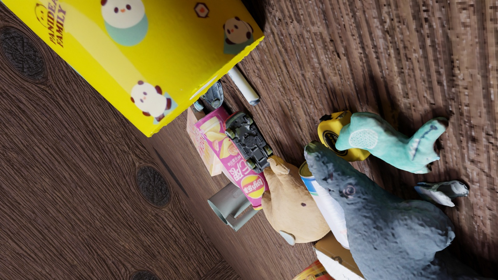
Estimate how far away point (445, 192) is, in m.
0.330
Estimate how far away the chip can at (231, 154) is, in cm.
70.5
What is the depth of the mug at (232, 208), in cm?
92.5
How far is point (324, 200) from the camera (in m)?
0.463
